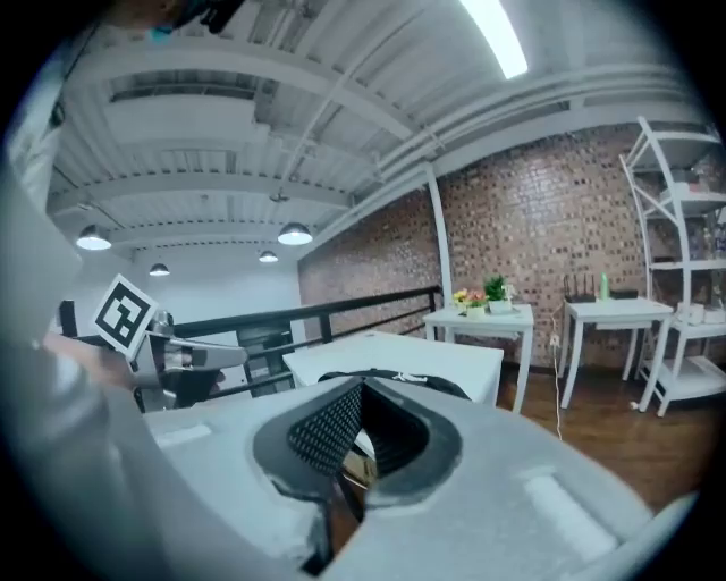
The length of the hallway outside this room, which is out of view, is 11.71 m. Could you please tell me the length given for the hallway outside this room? 11.71 m
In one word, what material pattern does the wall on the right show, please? Brick
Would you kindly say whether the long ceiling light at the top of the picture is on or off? On
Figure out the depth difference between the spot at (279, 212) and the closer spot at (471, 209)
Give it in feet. Looks like 6.0 ft.
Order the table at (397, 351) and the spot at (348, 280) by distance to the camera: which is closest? It's the table at (397, 351).
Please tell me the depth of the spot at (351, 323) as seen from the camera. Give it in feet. Looks like 12.2 ft.
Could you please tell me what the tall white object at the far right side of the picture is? A shelving unit
